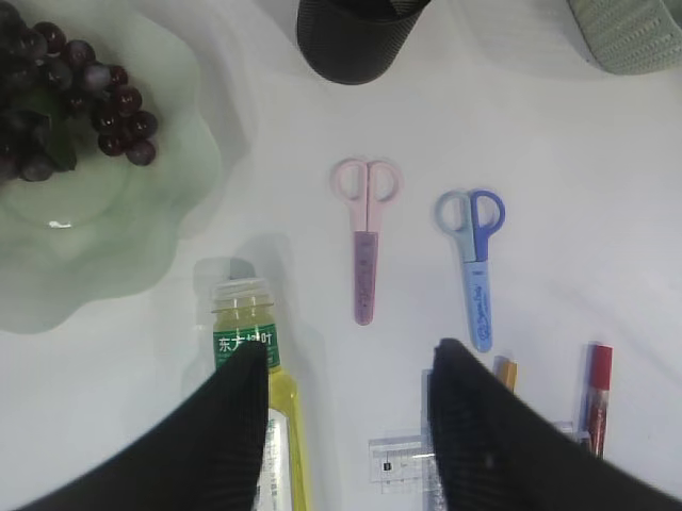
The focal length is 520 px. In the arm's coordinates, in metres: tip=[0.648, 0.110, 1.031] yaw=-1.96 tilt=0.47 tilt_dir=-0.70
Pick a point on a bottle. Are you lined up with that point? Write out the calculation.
Bottle: pixel (245, 319)
Spot straight below the gripper: (289, 310)
Offset right in the picture ≈ -0.030 m
Offset up in the picture ≈ -0.004 m
Picture right, in the arm's axes = (cos(yaw), sin(yaw)) = (cos(-1.96), sin(-1.96)) = (-0.379, -0.925)
Picture up, in the arm's axes = (-sin(yaw), cos(yaw)) = (0.925, -0.379)
Move = offset right × picture right + offset up × picture up = -0.030 × (-0.379, -0.925) + (-0.004) × (0.925, -0.379) = (0.008, 0.029) m
Goal = tip + move = (0.648, 0.110) + (0.008, 0.029) = (0.656, 0.139) m
Length of the move = √(0.008² + 0.029²) = 0.030 m
Lined up (within 0.02 m)? 0.030 ≥ 0.02, so no
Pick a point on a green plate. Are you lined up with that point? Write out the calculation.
Green plate: pixel (88, 234)
Spot straight below the gripper: (289, 310)
Offset right in the picture ≈ -0.137 m
Offset up in the picture ≈ 0.052 m
Picture right, in the arm's axes = (cos(yaw), sin(yaw)) = (cos(-1.96), sin(-1.96)) = (-0.379, -0.925)
Picture up, in the arm's axes = (-sin(yaw), cos(yaw)) = (0.925, -0.379)
Move = offset right × picture right + offset up × picture up = -0.137 × (-0.379, -0.925) + 0.052 × (0.925, -0.379) = (0.100, 0.107) m
Goal = tip + move = (0.648, 0.110) + (0.100, 0.107) = (0.748, 0.217) m
Length of the move = √(0.100² + 0.107²) = 0.146 m
Lined up (within 0.02 m)? 0.146 ≥ 0.02, so no
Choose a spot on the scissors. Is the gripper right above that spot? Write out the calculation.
Scissors: pixel (366, 207)
Spot straight below the gripper: (289, 310)
Offset right in the picture ≈ 0.056 m
Offset up in the picture ≈ 0.077 m
Picture right, in the arm's axes = (cos(yaw), sin(yaw)) = (cos(-1.96), sin(-1.96)) = (-0.379, -0.925)
Picture up, in the arm's axes = (-sin(yaw), cos(yaw)) = (0.925, -0.379)
Move = offset right × picture right + offset up × picture up = 0.056 × (-0.379, -0.925) + 0.077 × (0.925, -0.379) = (0.050, -0.081) m
Goal = tip + move = (0.648, 0.110) + (0.050, -0.081) = (0.698, 0.029) m
Length of the move = √(0.050² + (-0.081)²) = 0.095 m
Lined up (within 0.02 m)? 0.095 ≥ 0.02, so no
